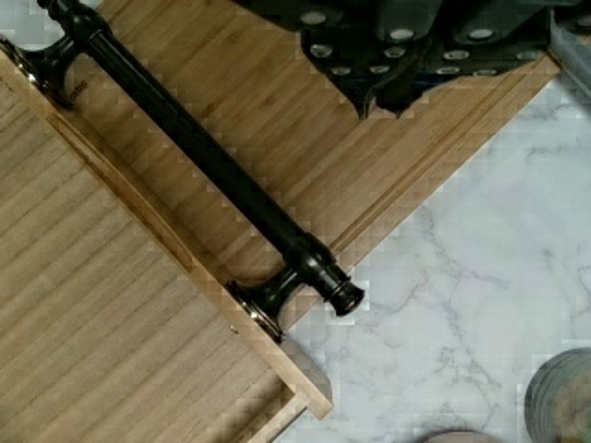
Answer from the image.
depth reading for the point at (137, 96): 15.6 inches
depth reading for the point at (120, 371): 16.7 inches
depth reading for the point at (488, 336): 17.4 inches
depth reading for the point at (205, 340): 16.7 inches
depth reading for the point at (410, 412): 17.3 inches
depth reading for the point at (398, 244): 17.5 inches
